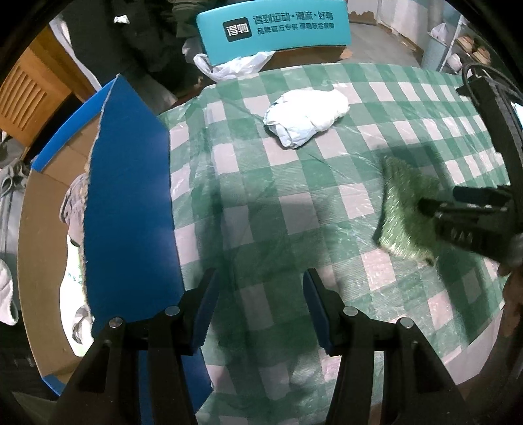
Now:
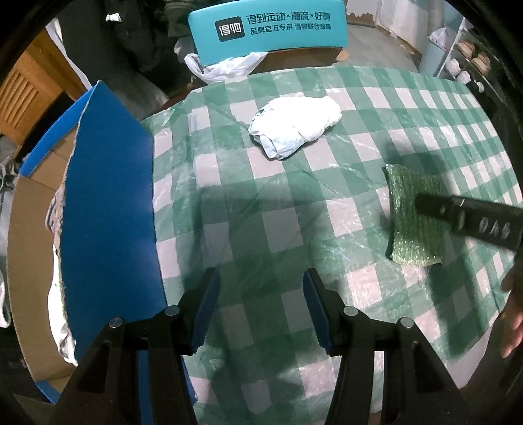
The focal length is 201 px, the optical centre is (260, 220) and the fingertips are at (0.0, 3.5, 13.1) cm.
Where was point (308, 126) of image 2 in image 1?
[319, 116]
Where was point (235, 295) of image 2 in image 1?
[255, 276]
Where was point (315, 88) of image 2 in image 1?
[323, 84]
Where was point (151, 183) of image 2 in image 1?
[168, 174]
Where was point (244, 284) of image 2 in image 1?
[265, 265]
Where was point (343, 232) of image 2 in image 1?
[356, 215]
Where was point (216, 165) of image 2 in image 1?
[234, 154]
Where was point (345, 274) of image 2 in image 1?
[359, 255]
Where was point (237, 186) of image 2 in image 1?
[255, 173]
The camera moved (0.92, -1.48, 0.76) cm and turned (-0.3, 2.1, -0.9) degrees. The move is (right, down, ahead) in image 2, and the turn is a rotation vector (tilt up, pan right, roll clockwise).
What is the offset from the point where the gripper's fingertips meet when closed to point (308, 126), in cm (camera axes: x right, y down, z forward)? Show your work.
Same point in image 1: (319, 116)
Lens distortion: too large to triangulate
Depth by eye ≈ 15.9 cm
Right of the camera ≈ 4.2 cm
Down from the camera ≈ -8.2 cm
Offset = (right, down, depth) − fingertips = (4.2, -8.2, 15.9) − (0.0, 3.5, 13.1) = (4.2, -11.7, 2.8) cm
Would closing now pinch that exact spot? no
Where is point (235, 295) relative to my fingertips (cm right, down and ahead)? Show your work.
Same point in image 1: (255, 276)
Lens distortion: too large to triangulate
Depth by eye ≈ 14.9 cm
Right of the camera ≈ -2.0 cm
Down from the camera ≈ 5.9 cm
Offset = (right, down, depth) − fingertips = (-2.0, 5.9, 14.9) − (0.0, 3.5, 13.1) = (-2.0, 2.4, 1.8) cm
Would closing now pinch that exact spot? no
